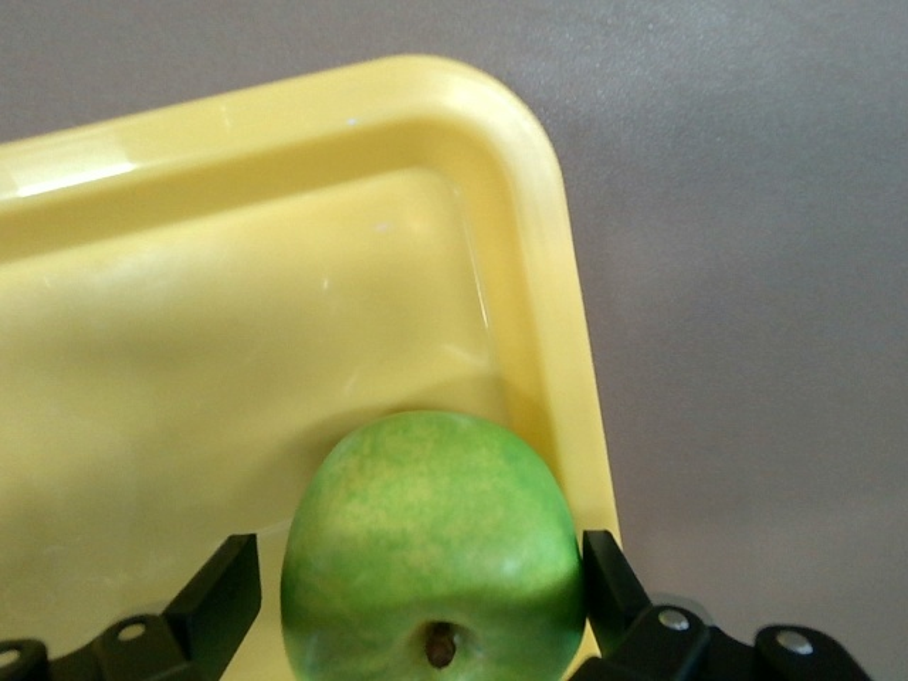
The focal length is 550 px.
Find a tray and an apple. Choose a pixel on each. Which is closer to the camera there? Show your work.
Tray: pixel (250, 273), depth ≈ 16.2 cm
Apple: pixel (433, 554), depth ≈ 11.8 cm
Depths: 11.8 < 16.2
Closer: apple
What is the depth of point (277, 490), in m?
0.180
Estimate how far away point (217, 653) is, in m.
0.123
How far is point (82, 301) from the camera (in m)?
0.160
